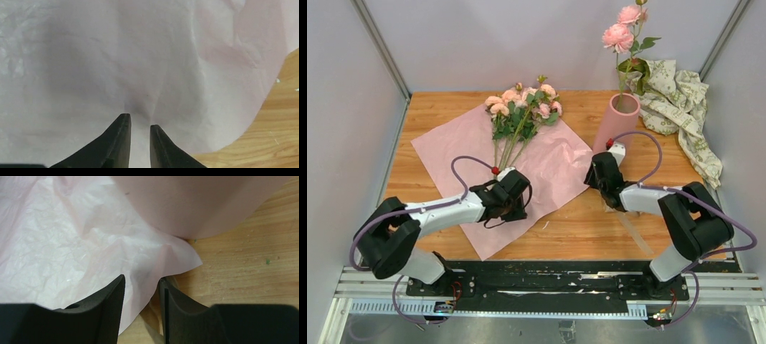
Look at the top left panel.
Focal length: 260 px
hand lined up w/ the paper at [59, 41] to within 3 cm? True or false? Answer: False
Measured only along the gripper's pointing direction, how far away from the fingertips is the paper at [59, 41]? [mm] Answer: Around 24 mm
